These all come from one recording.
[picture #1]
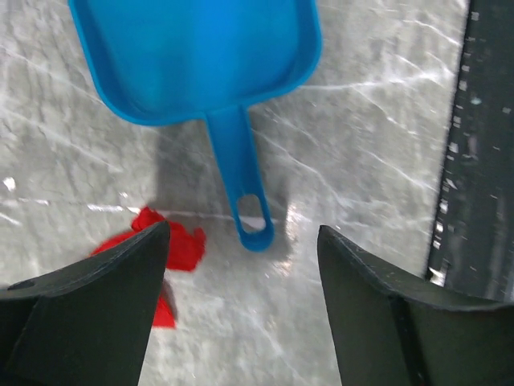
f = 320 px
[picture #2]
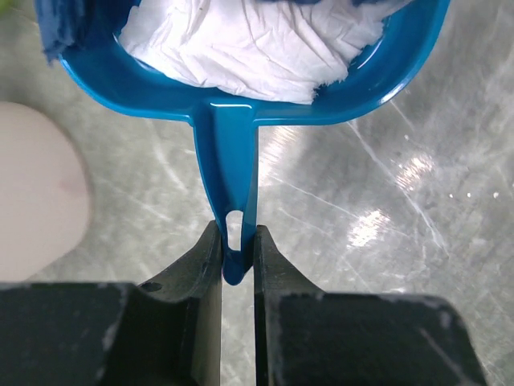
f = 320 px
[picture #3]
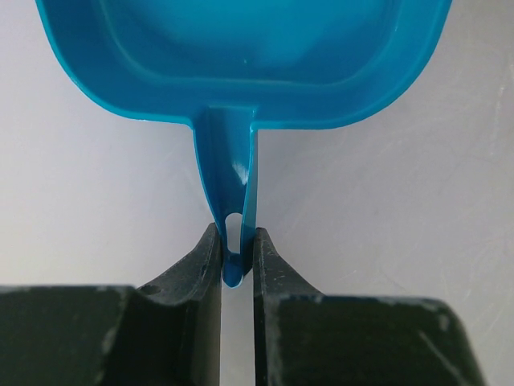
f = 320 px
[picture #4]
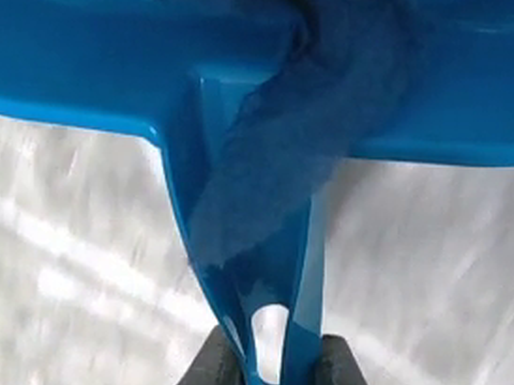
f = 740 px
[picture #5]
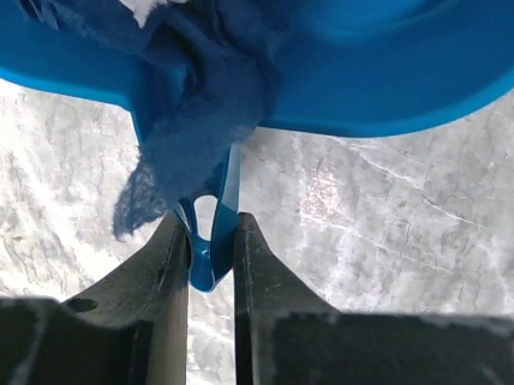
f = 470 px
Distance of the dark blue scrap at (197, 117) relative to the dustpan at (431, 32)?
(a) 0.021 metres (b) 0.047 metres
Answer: b
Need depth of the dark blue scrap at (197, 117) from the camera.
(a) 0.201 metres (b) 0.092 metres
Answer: b
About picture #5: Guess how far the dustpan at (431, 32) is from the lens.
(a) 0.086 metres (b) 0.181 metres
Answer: a
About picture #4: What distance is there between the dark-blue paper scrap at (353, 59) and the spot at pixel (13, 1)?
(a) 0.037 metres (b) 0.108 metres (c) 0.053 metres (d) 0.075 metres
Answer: c
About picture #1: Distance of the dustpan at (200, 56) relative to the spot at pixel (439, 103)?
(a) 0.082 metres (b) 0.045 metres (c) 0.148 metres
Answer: c
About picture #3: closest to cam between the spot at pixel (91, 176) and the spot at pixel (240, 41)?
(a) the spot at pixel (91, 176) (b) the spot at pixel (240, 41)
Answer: b
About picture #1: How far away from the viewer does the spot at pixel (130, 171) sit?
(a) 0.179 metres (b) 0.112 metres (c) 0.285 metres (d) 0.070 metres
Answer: a
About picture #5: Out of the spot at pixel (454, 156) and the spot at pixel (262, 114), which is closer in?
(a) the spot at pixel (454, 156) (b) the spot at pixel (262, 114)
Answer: b
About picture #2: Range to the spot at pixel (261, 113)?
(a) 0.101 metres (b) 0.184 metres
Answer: a
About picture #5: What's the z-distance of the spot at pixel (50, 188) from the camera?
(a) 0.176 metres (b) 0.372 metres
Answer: a
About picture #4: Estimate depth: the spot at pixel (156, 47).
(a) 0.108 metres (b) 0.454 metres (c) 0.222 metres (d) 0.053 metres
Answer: a
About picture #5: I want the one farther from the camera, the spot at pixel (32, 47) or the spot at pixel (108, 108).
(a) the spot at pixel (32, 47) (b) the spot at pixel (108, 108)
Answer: b
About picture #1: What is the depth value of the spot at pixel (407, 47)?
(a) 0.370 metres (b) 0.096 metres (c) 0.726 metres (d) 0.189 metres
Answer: d
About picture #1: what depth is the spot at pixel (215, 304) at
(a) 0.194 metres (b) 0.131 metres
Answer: a
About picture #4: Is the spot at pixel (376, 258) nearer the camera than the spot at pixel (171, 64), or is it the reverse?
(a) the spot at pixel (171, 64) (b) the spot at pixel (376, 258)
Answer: a
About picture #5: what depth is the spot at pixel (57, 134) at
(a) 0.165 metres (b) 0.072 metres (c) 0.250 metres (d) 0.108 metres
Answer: a
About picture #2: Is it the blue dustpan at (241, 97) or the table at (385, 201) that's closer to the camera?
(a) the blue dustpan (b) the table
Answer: a
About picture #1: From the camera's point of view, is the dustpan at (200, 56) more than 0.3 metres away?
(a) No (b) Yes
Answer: a
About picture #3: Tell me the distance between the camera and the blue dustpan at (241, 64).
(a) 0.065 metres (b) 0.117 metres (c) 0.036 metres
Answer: b
